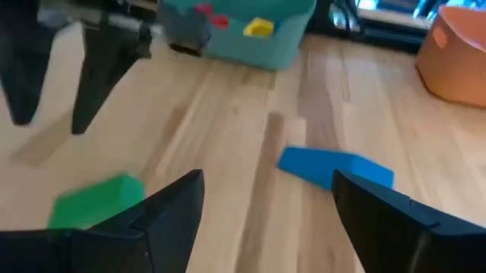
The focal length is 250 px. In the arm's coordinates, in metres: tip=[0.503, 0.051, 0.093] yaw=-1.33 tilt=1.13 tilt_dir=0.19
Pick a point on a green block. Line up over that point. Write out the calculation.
Green block: at (88, 205)
Going straight down, the gripper lands at: (248, 255)
Error right in the image ≈ -0.119 m
Error up in the image ≈ 0.025 m
Image right, in the arm's axes = (cos(yaw), sin(yaw)) = (cos(-1.33), sin(-1.33)) = (0.238, -0.971)
Image up, in the arm's axes = (-sin(yaw), cos(yaw)) = (0.971, 0.238)
Move = error right × image right + error up × image up = -0.119 × (0.238, -0.971) + 0.025 × (0.971, 0.238) = (-0.004, 0.121) m
Target = tip + move = (0.503, 0.051) + (-0.004, 0.121) = (0.499, 0.172) m
Distance to move = √((-0.004)² + 0.121²) = 0.121 m
Lined up already (within 0.02 m)? 0.121 ≥ 0.02, so no
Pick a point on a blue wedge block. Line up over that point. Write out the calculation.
Blue wedge block: at (311, 163)
Going straight down, the gripper lands at: (248, 255)
Error right in the image ≈ 0.057 m
Error up in the image ≈ 0.078 m
Image right, in the arm's axes = (cos(yaw), sin(yaw)) = (cos(-1.33), sin(-1.33)) = (0.238, -0.971)
Image up, in the arm's axes = (-sin(yaw), cos(yaw)) = (0.971, 0.238)
Move = error right × image right + error up × image up = 0.057 × (0.238, -0.971) + 0.078 × (0.971, 0.238) = (0.089, -0.037) m
Target = tip + move = (0.503, 0.051) + (0.089, -0.037) = (0.592, 0.014) m
Distance to move = √(0.089² + (-0.037)²) = 0.096 m
Lined up already (within 0.02 m)? 0.096 ≥ 0.02, so no
